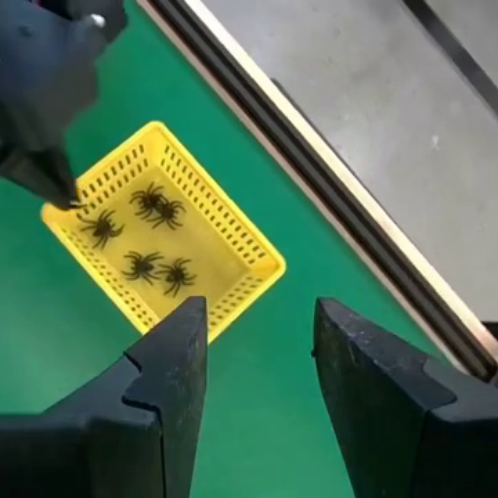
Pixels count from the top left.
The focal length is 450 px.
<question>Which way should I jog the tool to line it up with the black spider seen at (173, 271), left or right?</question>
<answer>Left.</answer>
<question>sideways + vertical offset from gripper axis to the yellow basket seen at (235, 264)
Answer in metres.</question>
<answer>You'd move 0.006 m left and 0.095 m down.</answer>
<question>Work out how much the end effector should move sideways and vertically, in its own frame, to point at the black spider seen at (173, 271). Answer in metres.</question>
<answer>It's 0.058 m left and 0.097 m down in the gripper's frame.</answer>
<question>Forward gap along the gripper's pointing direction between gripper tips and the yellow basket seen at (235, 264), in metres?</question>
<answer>Around 0.263 m forward.</answer>
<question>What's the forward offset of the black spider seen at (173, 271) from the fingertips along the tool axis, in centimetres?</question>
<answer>Looks like 25.3 cm.</answer>
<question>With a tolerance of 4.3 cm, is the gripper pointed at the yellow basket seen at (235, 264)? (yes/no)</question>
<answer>No.</answer>
